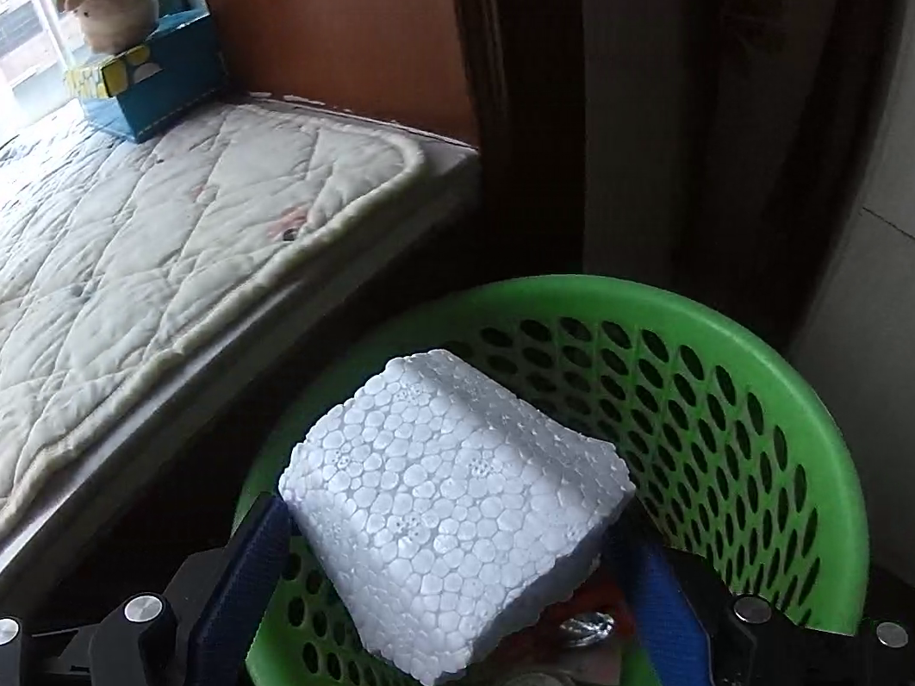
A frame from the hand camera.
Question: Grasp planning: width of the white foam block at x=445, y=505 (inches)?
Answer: It's about 2.3 inches across.

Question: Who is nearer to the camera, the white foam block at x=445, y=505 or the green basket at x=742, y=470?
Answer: Looks like the white foam block.

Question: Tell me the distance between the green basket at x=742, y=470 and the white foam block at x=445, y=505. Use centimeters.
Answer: roughly 22.0 centimeters

